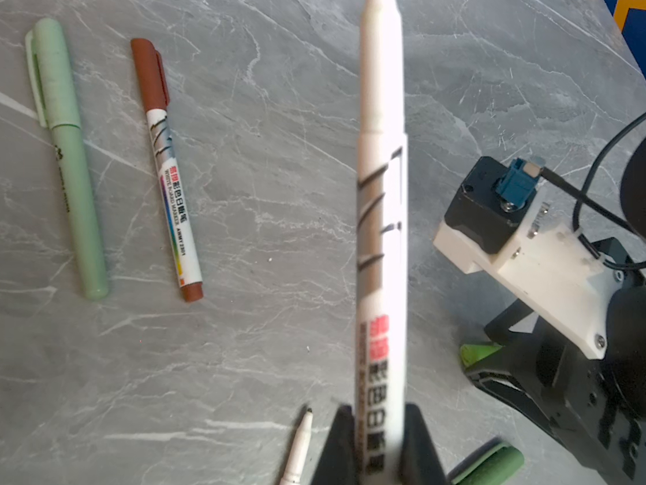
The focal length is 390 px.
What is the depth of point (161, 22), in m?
0.239
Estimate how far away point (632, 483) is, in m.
0.172
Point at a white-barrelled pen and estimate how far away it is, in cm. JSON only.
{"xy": [381, 177], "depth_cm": 7.3}
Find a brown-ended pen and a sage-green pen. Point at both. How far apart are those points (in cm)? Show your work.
Brown-ended pen: at (167, 166), depth: about 20.7 cm
Sage-green pen: at (70, 155), depth: about 18.8 cm
Offset across the image: about 3.6 cm
Depth offset = 20.7 - 18.8 = 1.9 cm
Total distance = sqrt(offset across the image^2 + depth offset^2) = sqrt(3.6^2 + 1.9^2) = 4.1 cm
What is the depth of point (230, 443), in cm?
19.2
